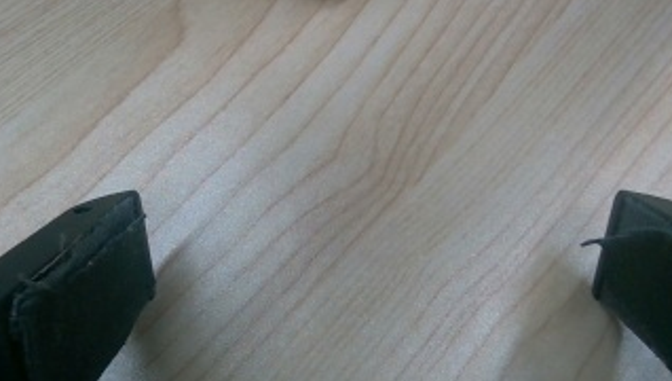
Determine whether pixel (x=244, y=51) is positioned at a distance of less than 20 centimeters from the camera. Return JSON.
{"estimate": true}
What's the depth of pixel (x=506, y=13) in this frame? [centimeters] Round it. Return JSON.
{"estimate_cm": 13}
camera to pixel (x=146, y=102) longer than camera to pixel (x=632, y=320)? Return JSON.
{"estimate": true}
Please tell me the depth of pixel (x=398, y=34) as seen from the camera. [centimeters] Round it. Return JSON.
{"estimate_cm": 13}
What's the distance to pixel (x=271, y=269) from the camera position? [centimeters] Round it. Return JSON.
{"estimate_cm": 10}
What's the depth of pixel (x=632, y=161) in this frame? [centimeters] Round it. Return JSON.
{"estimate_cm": 11}
